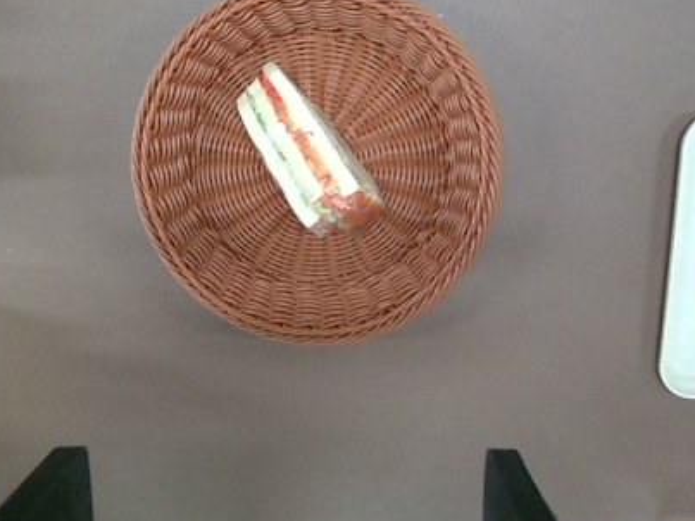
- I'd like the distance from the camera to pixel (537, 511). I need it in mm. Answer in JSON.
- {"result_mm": 120}
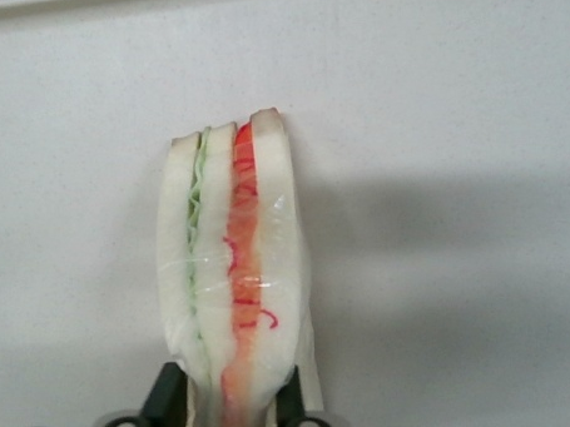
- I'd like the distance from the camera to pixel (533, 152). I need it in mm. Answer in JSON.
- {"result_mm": 202}
